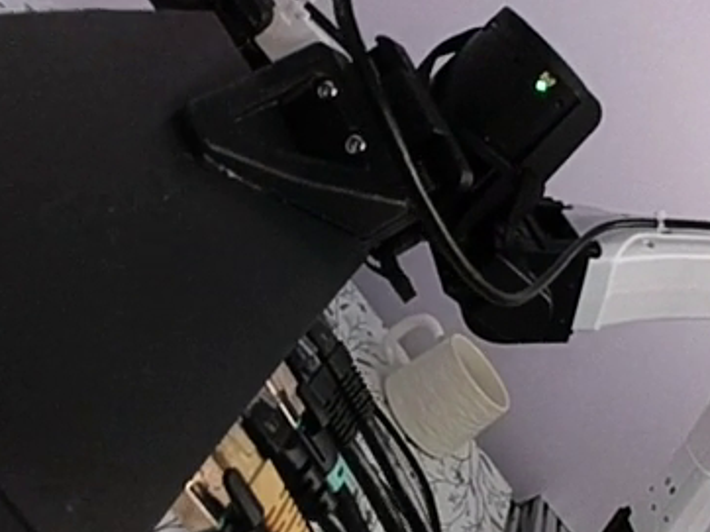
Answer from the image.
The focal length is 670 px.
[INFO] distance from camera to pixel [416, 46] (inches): 31.4
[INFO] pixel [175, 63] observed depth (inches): 6.9
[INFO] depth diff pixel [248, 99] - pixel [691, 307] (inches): -6.5
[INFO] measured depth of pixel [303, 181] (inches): 7.3
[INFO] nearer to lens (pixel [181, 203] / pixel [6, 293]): pixel [6, 293]
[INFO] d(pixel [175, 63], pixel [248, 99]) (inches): 0.9
